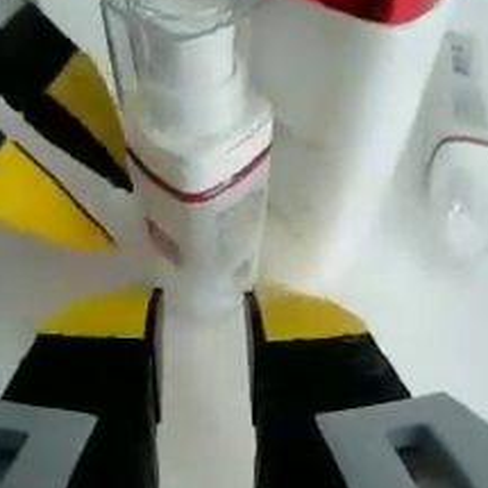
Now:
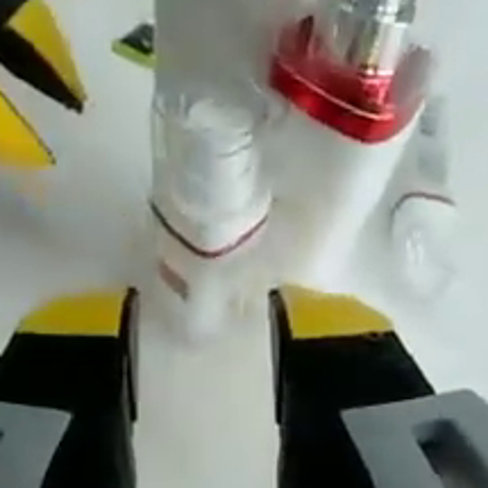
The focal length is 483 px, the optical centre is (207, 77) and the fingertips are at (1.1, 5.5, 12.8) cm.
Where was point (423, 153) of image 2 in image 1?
[458, 93]
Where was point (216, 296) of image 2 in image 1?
[217, 262]
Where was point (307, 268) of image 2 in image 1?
[330, 227]
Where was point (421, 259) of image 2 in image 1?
[462, 217]
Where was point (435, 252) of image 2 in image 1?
[482, 207]
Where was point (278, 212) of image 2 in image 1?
[286, 150]
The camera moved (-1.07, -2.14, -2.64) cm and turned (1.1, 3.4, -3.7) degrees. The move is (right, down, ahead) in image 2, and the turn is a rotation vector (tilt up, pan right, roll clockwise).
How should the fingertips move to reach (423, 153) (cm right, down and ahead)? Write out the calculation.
Same point in image 1: (458, 93)
Lens distortion: too large to triangulate
Depth ≈ 23.2 cm
Right of the camera ≈ 11.2 cm
Down from the camera ≈ 3.9 cm
From the fingertips = (right, down, depth) - fingertips = (11.2, 3.9, 23.2) - (1.1, 5.5, 12.8) = (10.1, -1.6, 10.4) cm
Would closing now pinch that exact spot? no
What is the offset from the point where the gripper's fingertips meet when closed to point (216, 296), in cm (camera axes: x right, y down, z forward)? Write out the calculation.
Same point in image 1: (217, 262)
Lens distortion: noticeable, but triangulation still works here
With the camera's turn undone = (217, 262) rotated by (-1.1, -3.4, 3.7) degrees = (176, 272)
Shift in x = 176 - 216 = -40 px
Pixels from centre = 176 - 207 = -31 px
Depth = (focal length × move right - pixels from centre × move ahead) / shift = (483 × (-1.07) - (-31) × (-2.64)) / (-40) = (-516.81 - 81.84) / (-40) = -598.65 / (-40) = 15.0 cm
Right of the camera ≈ 0.3 cm
Down from the camera ≈ 7.3 cm
From the fingertips = (right, down, depth) - fingertips = (0.3, 7.3, 15.0) - (1.1, 5.5, 12.8) = (-0.8, 1.8, 2.2) cm
Would closing now pinch that exact spot? no
